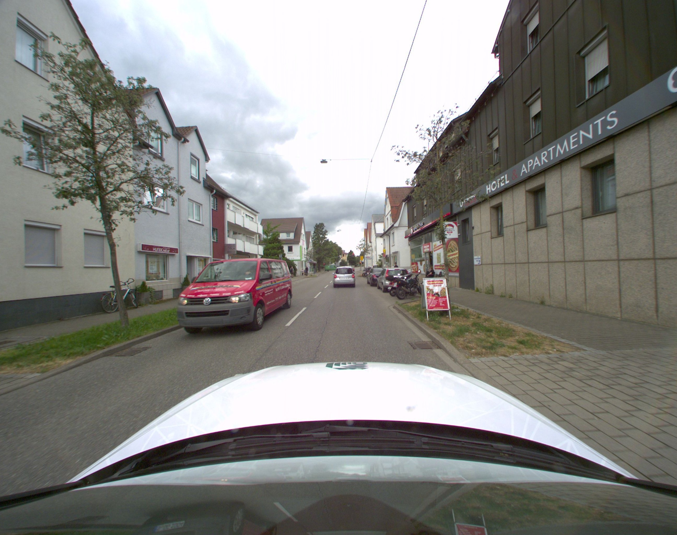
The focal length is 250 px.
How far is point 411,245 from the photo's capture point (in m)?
24.6

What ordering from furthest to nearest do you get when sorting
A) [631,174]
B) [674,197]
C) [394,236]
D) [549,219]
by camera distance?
[394,236] → [549,219] → [631,174] → [674,197]

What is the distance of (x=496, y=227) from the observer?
35.8ft

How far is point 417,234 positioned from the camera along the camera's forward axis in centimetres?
2232

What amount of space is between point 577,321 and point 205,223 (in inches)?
766

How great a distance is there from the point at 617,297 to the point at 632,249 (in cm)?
115

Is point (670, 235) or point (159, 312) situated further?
point (159, 312)

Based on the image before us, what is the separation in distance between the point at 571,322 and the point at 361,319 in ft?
16.3

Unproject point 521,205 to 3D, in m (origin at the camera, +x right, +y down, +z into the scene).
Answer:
(6.34, -2.10, 8.99)

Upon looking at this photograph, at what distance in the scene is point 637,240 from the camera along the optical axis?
17.9ft

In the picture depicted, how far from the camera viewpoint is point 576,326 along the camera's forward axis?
5.35m

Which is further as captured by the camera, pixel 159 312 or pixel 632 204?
pixel 159 312

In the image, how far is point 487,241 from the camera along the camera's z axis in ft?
37.0

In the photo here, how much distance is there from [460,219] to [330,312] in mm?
9555

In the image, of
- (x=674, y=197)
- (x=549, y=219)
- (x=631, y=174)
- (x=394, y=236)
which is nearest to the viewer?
(x=674, y=197)

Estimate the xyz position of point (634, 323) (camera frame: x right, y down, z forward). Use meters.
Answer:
(6.16, 1.20, 5.36)

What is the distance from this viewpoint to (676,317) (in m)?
4.88

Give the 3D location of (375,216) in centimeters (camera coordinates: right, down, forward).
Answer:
(701, -1047, 5436)

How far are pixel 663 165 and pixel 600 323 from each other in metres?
3.31

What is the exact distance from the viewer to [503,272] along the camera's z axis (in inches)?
400

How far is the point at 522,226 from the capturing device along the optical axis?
901cm

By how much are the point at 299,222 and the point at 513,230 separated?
50.3 metres

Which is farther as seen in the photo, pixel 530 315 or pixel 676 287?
pixel 530 315
